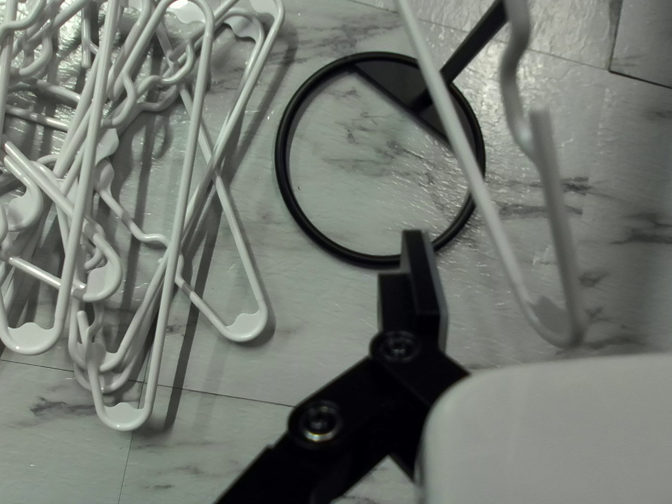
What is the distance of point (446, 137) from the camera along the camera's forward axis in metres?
0.397

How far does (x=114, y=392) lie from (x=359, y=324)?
18.3 centimetres

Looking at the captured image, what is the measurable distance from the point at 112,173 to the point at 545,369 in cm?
35.3

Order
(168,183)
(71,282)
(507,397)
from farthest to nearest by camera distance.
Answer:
(168,183)
(71,282)
(507,397)

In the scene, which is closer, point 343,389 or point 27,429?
point 343,389

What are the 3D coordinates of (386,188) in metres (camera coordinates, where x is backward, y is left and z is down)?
(-0.393, -0.039, -0.049)

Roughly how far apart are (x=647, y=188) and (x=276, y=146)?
308mm

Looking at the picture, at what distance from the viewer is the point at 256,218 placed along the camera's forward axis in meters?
0.382

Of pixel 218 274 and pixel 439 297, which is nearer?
pixel 439 297

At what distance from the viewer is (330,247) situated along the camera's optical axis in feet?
1.261

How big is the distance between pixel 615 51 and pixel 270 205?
0.310 meters

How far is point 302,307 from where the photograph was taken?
15.18 inches

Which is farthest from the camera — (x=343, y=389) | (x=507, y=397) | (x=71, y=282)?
(x=71, y=282)

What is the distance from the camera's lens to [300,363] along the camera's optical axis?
1.264 feet

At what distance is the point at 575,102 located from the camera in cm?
41.0

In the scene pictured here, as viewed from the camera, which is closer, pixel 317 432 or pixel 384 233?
pixel 317 432

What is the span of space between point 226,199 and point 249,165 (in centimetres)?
3.3

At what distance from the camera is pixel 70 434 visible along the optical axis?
1.208 feet

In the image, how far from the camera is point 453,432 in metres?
0.069

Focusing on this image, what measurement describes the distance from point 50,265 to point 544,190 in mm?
374

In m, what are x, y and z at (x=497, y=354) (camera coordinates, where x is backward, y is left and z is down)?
(-0.403, -0.129, 0.082)

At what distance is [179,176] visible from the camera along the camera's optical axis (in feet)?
1.232

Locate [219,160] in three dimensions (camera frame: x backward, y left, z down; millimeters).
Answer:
(-371, 84, -66)
